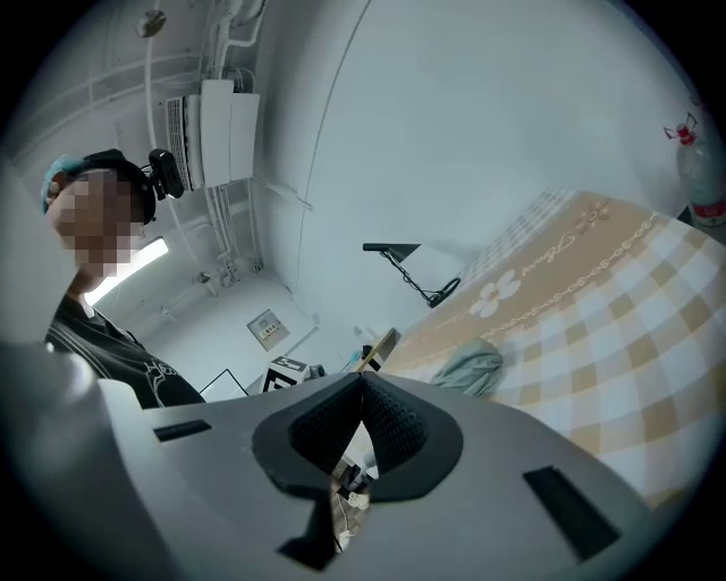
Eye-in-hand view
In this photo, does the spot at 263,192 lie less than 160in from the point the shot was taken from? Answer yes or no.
Yes.
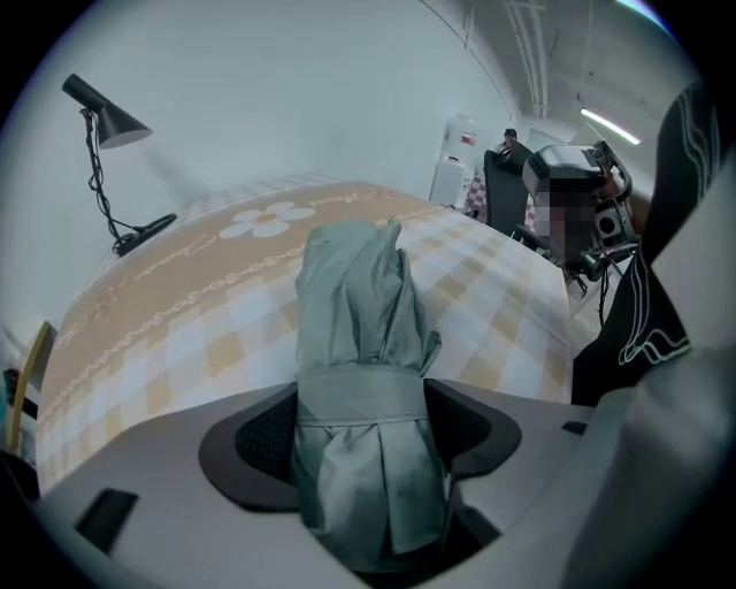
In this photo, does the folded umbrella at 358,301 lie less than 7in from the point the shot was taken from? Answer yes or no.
Yes.
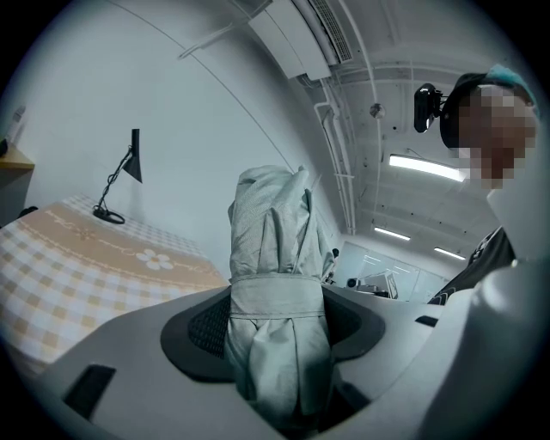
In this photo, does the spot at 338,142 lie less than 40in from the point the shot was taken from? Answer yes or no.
No.
